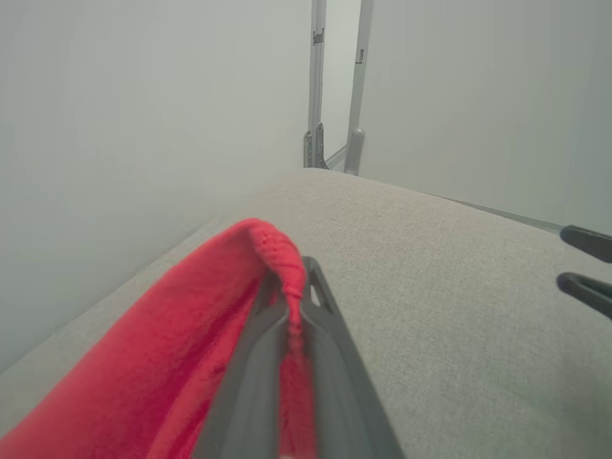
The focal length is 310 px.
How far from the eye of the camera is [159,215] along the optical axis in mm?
616

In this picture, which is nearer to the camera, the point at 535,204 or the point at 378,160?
the point at 535,204

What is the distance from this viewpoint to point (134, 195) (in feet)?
1.81

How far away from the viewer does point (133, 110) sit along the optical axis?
1.592 feet

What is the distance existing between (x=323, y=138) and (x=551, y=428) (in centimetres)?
91.2

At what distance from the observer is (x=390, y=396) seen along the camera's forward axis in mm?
243

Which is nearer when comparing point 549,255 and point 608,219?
point 549,255

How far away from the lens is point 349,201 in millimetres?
482

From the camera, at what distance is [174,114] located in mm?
551

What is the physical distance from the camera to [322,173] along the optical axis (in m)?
0.57

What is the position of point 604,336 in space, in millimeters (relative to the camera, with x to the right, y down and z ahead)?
(287, 103, 301)

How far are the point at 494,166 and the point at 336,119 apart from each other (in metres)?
0.48

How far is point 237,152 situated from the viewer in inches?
28.65

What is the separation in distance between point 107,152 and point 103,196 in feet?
0.24

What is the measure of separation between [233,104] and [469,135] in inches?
22.48

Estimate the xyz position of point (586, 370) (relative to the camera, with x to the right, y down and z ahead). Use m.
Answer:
(0.245, 0.124, 0.274)

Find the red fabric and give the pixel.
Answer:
(178,357)

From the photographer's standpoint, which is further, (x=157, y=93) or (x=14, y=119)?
(x=157, y=93)
